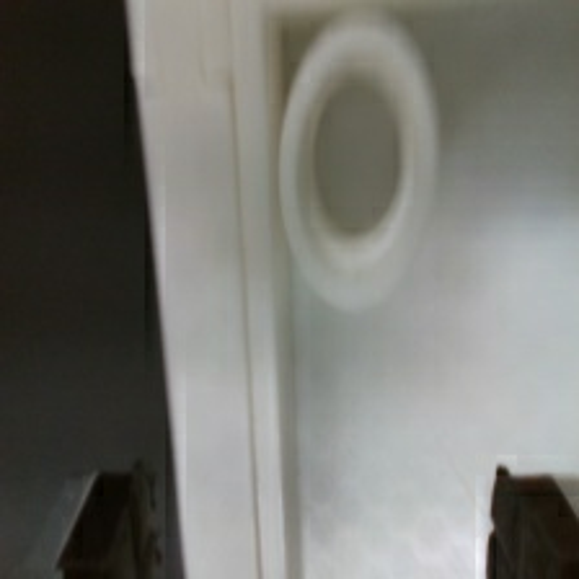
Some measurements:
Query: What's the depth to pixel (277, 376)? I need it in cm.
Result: about 9.7 centimeters
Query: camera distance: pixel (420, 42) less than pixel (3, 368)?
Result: yes
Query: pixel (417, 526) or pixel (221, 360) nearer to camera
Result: pixel (221, 360)
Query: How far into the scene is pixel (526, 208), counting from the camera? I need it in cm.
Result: about 10.6 centimeters
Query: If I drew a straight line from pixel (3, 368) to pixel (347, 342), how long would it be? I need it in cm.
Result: about 11.5 centimeters
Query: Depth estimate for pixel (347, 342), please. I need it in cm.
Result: about 11.8 centimeters
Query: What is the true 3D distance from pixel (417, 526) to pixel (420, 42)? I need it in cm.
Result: about 8.0 centimeters
